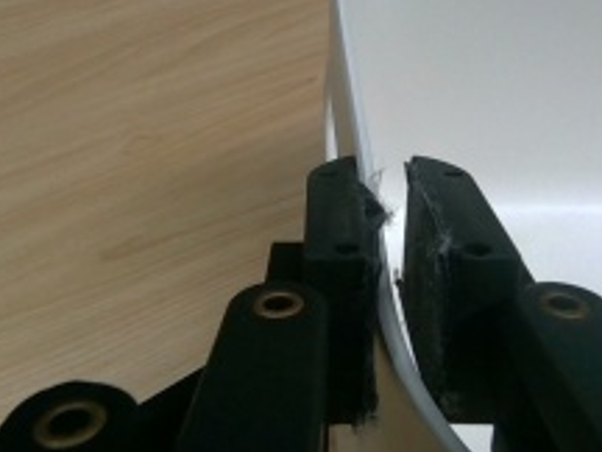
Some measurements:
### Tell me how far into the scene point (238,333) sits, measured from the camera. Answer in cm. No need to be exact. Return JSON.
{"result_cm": 7}

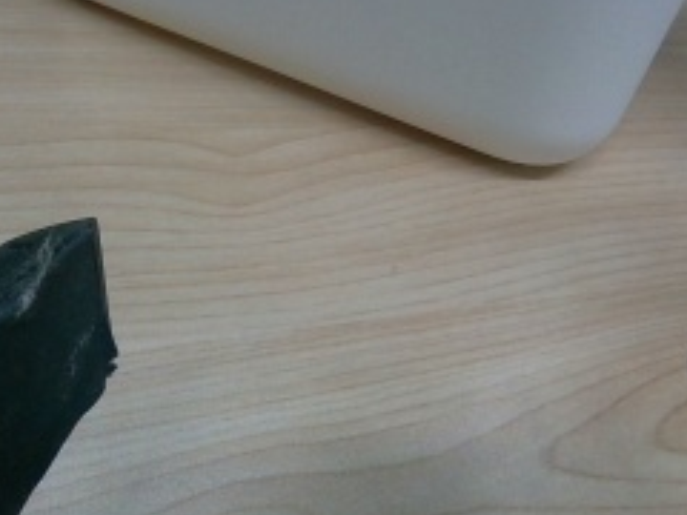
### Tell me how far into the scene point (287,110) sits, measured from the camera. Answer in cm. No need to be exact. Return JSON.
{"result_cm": 22}

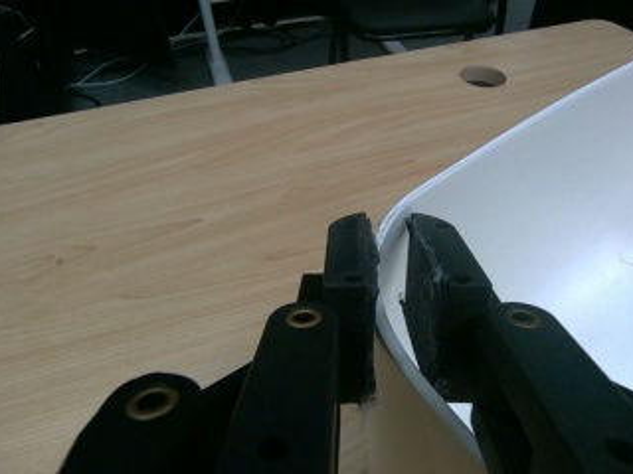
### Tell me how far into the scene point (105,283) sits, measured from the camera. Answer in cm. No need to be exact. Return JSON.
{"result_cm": 28}

